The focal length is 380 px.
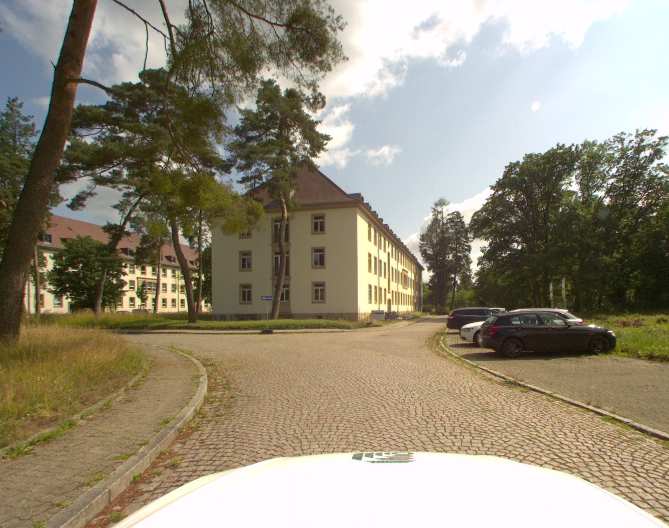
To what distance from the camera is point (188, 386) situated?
7622 millimetres

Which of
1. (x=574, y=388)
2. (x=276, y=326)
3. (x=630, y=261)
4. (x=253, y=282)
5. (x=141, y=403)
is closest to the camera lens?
(x=141, y=403)

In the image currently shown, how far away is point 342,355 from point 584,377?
6923 mm

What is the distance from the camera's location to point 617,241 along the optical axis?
44946 millimetres

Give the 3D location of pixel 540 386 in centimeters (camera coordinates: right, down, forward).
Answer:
(415, 242, 698)

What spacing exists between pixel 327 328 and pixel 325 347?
13.4 metres

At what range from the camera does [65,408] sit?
549cm

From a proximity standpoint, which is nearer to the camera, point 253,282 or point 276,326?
point 276,326

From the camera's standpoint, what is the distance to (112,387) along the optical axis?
697 centimetres

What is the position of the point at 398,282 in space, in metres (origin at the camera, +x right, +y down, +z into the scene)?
(10.72, 3.13, 61.66)

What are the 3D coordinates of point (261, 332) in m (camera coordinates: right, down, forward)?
(-4.77, 4.53, 25.57)

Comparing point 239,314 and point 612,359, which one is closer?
point 612,359

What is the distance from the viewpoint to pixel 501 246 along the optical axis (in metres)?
52.3

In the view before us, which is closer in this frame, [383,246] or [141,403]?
[141,403]

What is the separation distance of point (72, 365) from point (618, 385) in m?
11.0

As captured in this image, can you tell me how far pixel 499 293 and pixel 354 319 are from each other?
27.1m

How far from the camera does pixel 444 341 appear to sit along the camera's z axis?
1653cm

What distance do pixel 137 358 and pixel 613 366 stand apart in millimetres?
12141

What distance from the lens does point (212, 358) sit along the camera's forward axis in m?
12.7

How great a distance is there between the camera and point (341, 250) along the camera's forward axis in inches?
1540

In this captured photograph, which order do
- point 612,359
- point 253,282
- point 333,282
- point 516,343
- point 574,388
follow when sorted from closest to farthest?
point 574,388 → point 612,359 → point 516,343 → point 333,282 → point 253,282

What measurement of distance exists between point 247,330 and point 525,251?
139 feet

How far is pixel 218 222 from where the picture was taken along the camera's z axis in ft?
44.4
